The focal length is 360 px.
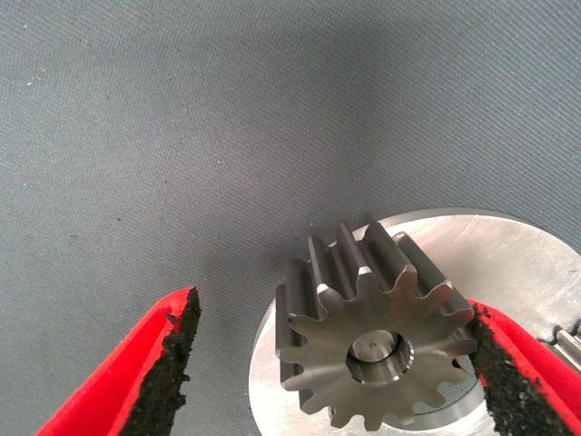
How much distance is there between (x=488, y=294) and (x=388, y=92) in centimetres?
7.6

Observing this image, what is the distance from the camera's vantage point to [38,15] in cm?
9.1

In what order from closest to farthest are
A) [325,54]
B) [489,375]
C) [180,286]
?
[489,375], [325,54], [180,286]

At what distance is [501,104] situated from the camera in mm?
110

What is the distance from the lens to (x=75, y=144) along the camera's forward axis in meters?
0.104

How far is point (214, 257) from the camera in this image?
0.119 m

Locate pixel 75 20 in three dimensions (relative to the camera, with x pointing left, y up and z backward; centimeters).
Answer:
(5.8, 5.3, -9.2)

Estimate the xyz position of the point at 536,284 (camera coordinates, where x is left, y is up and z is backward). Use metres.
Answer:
(-0.082, -0.021, -0.120)

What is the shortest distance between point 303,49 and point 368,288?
0.068m

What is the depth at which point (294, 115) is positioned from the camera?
4.15 inches

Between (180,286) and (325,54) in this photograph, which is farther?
(180,286)

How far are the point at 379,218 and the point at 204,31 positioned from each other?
77mm

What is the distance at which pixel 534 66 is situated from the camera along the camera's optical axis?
0.349 feet

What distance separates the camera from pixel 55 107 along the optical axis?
10.0 cm

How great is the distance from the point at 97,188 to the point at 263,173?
0.052 metres

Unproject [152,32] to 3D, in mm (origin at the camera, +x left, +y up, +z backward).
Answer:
(39, 51, -95)

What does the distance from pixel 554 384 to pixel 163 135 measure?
11.1 centimetres

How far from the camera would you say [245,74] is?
0.329 feet

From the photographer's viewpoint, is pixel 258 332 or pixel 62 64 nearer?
pixel 62 64

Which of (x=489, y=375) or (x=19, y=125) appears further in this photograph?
(x=19, y=125)

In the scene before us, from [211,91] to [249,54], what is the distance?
1.5 centimetres

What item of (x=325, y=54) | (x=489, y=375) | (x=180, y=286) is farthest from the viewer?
(x=180, y=286)

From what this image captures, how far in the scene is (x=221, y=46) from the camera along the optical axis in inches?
3.84
